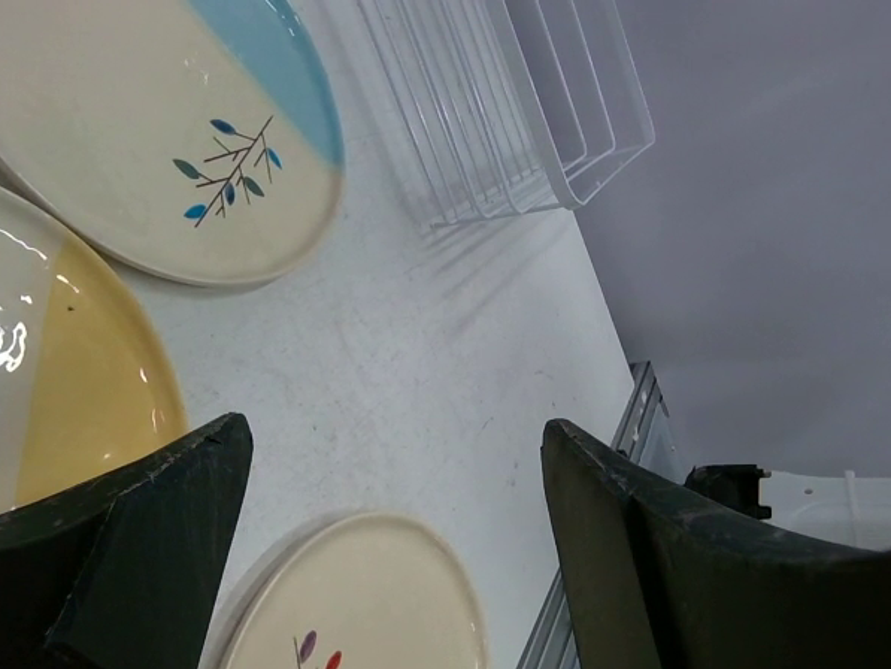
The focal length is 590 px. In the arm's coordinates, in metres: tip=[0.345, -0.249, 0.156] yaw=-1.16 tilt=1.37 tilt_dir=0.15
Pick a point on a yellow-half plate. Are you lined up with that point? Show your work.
Yellow-half plate: at (64, 394)
Spot straight below the gripper: (130, 481)
Error right in the image ≈ -0.031 m
Error up in the image ≈ 0.027 m
Image right, in the arm's axes = (cos(yaw), sin(yaw)) = (cos(-1.16), sin(-1.16)) = (0.399, -0.917)
Image up, in the arm's axes = (-sin(yaw), cos(yaw)) = (0.917, 0.399)
Move = error right · image right + error up · image up = -0.031 · (0.399, -0.917) + 0.027 · (0.917, 0.399) = (0.012, 0.039) m
New position = tip + move = (0.345, -0.249) + (0.012, 0.039) = (0.357, -0.210) m
Distance to move = √(0.012² + 0.039²) = 0.041 m
Lined up (within 0.02 m)? 0.041 ≥ 0.02, so no
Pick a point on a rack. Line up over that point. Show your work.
Rack: at (520, 97)
Spot straight below the gripper: (130, 481)
Error right in the image ≈ 0.141 m
Error up in the image ≈ 0.235 m
Image right, in the arm's axes = (cos(yaw), sin(yaw)) = (cos(-1.16), sin(-1.16)) = (0.399, -0.917)
Image up, in the arm's axes = (-sin(yaw), cos(yaw)) = (0.917, 0.399)
Move = error right · image right + error up · image up = 0.141 · (0.399, -0.917) + 0.235 · (0.917, 0.399) = (0.272, -0.036) m
New position = tip + move = (0.345, -0.249) + (0.272, -0.036) = (0.617, -0.285) m
Distance to move = √(0.272² + (-0.036)²) = 0.274 m
Lined up already (within 0.02 m)? 0.274 ≥ 0.02, so no
